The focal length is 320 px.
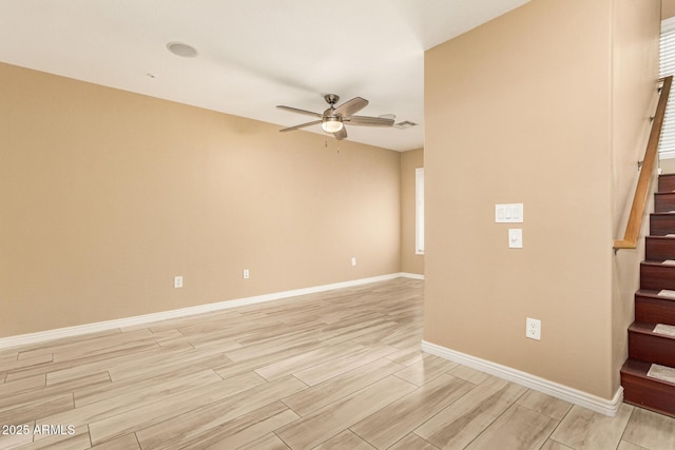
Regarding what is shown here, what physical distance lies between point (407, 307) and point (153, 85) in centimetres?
397

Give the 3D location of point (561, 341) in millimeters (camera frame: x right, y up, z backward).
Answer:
(1376, -719, -1981)

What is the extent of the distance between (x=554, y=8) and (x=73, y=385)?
13.2ft

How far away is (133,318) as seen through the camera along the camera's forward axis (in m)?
3.60

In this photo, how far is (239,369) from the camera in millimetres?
2451

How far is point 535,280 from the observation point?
2.09 m

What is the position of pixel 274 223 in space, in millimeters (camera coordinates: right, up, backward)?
(-938, 16, -4824)

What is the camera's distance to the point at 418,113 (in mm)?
4328

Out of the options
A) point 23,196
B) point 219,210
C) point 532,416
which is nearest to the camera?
point 532,416

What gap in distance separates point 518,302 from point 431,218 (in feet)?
2.91

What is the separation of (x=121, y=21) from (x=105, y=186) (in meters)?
1.78

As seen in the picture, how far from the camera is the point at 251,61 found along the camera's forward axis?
2943 mm

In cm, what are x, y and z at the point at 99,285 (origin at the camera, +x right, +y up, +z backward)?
(-252, -64, -342)

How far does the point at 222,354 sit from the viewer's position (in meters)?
2.74

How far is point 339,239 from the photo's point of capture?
563 centimetres

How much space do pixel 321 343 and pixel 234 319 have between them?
51.0 inches

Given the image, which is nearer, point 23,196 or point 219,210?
point 23,196

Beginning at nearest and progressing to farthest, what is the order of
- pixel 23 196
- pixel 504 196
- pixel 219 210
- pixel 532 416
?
pixel 532 416, pixel 504 196, pixel 23 196, pixel 219 210

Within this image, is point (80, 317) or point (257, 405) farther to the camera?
point (80, 317)

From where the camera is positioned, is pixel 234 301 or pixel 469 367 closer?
pixel 469 367

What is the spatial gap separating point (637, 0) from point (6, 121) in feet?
17.1

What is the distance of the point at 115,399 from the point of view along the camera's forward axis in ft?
6.67

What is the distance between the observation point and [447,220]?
257cm
